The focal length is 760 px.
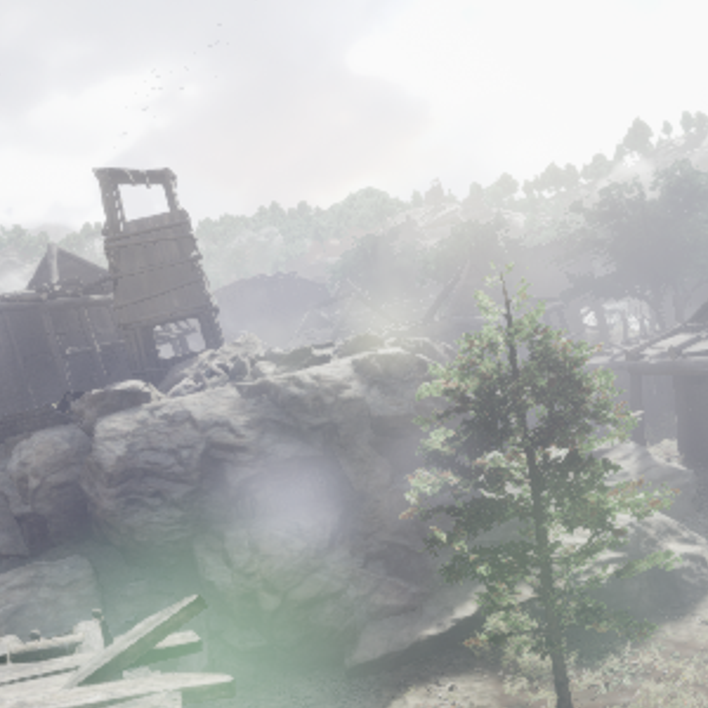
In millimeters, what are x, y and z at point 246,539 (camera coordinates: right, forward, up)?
(-2677, 18465, -4662)

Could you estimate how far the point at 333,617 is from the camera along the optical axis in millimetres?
17387

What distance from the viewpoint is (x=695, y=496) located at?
23.4m

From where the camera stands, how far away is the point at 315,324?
57004 millimetres

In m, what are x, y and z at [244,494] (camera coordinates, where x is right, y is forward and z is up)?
(-2.91, 19.74, -3.78)

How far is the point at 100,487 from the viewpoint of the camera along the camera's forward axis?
20351mm

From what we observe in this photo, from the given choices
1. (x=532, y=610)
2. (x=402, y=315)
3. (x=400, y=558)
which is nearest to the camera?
(x=532, y=610)

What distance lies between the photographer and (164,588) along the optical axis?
63.5ft

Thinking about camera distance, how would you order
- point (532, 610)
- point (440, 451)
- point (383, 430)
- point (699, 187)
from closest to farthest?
1. point (440, 451)
2. point (532, 610)
3. point (383, 430)
4. point (699, 187)

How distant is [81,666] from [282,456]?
13530 millimetres

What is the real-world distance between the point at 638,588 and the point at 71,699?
14764 mm

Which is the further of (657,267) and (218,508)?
(657,267)

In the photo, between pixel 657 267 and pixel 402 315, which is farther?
pixel 402 315

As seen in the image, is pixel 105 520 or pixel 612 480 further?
pixel 612 480

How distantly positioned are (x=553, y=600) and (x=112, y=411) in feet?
48.7

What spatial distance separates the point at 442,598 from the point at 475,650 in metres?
1.46

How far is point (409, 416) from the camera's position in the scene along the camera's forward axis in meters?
20.8

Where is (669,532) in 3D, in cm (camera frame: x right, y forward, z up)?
(803, 1912, -461)

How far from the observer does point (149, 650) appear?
21.6 feet

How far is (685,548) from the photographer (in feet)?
59.7

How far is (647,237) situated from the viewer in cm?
4880

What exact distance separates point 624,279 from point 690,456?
83.0 ft

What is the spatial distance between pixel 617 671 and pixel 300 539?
768 centimetres
